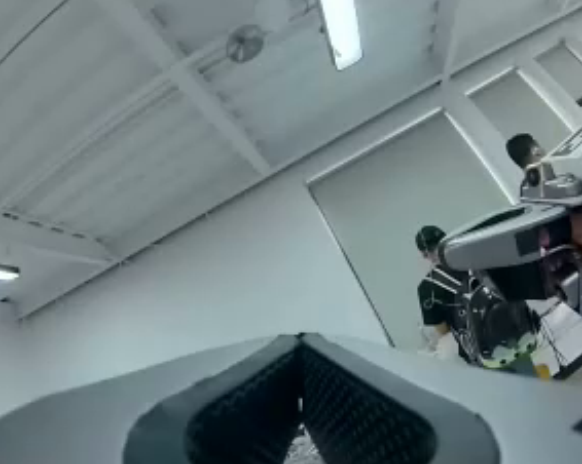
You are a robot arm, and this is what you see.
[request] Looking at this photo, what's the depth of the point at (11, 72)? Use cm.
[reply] 108 cm
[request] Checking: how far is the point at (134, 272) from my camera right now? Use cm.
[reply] 308 cm
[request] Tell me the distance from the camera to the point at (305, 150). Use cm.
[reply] 261 cm
